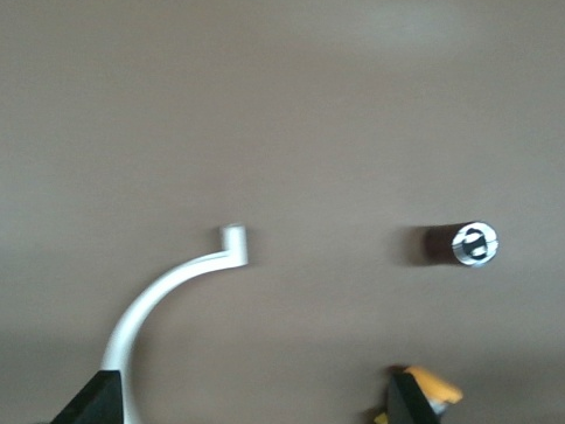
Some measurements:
Prompt: Tell me the distance between the camera and the point at (299, 258). Measure in inches. No need to be exact.
Response: about 12 inches

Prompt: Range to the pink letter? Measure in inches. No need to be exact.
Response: I can't spot any pink letter.

